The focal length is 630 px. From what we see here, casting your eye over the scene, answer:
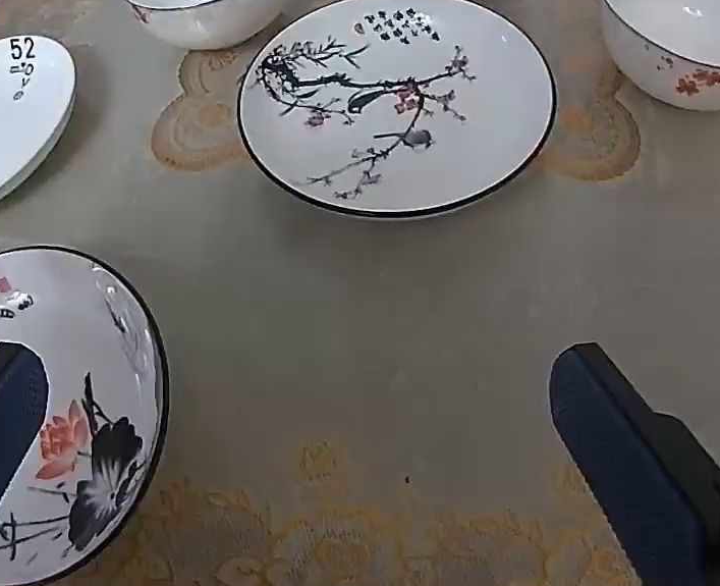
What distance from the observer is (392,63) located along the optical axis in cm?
37.3

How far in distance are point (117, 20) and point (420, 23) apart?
0.251 metres

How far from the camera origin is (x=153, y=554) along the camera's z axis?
255mm

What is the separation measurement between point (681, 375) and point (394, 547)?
6.00 inches

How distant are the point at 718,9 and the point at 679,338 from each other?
227mm

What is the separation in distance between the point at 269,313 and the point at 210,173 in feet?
0.335

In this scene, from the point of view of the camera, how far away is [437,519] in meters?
0.256

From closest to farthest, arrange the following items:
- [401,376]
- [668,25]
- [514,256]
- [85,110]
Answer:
[401,376]
[514,256]
[668,25]
[85,110]

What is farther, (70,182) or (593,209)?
(70,182)

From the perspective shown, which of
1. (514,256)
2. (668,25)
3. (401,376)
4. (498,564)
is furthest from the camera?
(668,25)

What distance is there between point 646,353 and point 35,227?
350 millimetres

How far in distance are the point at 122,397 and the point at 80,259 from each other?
0.242ft

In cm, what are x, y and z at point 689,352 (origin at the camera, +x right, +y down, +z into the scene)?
(16.0, 3.5, 27.6)

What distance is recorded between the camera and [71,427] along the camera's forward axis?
27.6cm

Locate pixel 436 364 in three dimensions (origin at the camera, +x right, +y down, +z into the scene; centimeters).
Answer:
(3.5, 3.4, 29.0)

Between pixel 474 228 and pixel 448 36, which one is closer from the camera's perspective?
pixel 474 228

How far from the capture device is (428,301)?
0.305m

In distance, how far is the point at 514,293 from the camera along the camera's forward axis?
0.990 ft

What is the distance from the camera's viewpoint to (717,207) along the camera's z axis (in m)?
0.310

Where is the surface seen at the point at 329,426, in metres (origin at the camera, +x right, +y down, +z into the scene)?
(-0.013, 0.061, 0.280)

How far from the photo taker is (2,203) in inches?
14.24

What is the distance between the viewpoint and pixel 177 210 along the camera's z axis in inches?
13.60

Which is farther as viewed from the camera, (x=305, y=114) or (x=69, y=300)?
(x=305, y=114)
